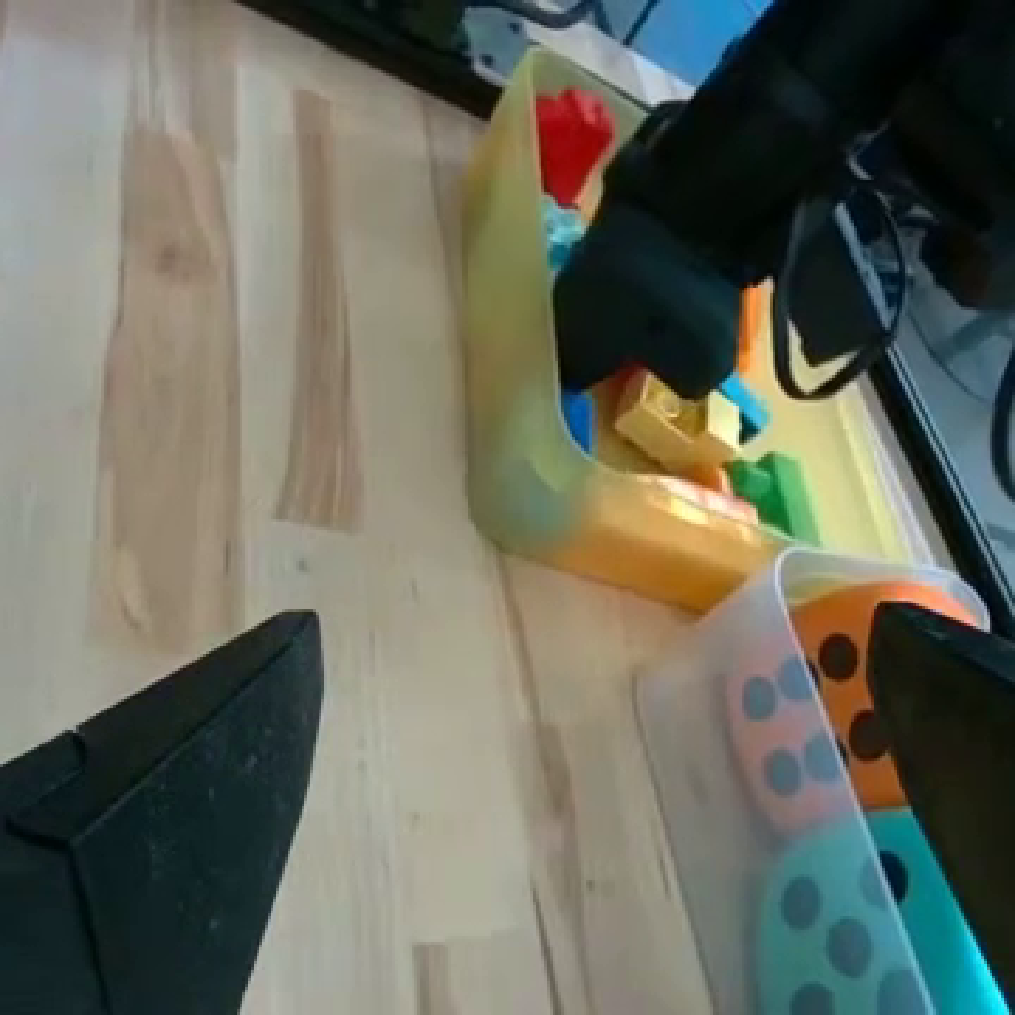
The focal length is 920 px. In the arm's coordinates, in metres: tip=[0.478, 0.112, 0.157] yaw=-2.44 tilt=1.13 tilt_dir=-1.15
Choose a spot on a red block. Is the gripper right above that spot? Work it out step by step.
Red block: pixel (570, 114)
Spot straight below the gripper: (219, 956)
Error right in the picture: about 0.065 m
Error up in the picture: about 0.359 m
Picture right, in the arm's axes = (cos(yaw), sin(yaw)) = (cos(-2.44), sin(-2.44)) = (-0.764, -0.645)
Picture up, in the arm's axes = (-sin(yaw), cos(yaw)) = (0.645, -0.764)
Move = error right * picture right + error up * picture up = 0.065 * (-0.764, -0.645) + 0.359 * (0.645, -0.764) = (0.182, -0.316) m
New position = tip + move = (0.478, 0.112) + (0.182, -0.316) = (0.660, -0.204) m
Distance to move = sqrt(0.182^2 + (-0.316)^2) = 0.365 m
Lined up (within 0.02 m)? 0.365 >= 0.02, so no
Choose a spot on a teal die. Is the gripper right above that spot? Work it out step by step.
Teal die: pixel (833, 954)
Spot straight below the gripper: (219, 956)
Error right in the picture: about 0.169 m
Error up in the picture: about 0.014 m
Picture right, in the arm's axes = (cos(yaw), sin(yaw)) = (cos(-2.44), sin(-2.44)) = (-0.764, -0.645)
Picture up, in the arm's axes = (-sin(yaw), cos(yaw)) = (0.645, -0.764)
Move = error right * picture right + error up * picture up = 0.169 * (-0.764, -0.645) + 0.014 * (0.645, -0.764) = (-0.120, -0.120) m
New position = tip + move = (0.478, 0.112) + (-0.120, -0.120) = (0.358, -0.008) m
Distance to move = sqrt((-0.120)^2 + (-0.120)^2) = 0.170 m
Lined up (within 0.02 m)? 0.170 >= 0.02, so no
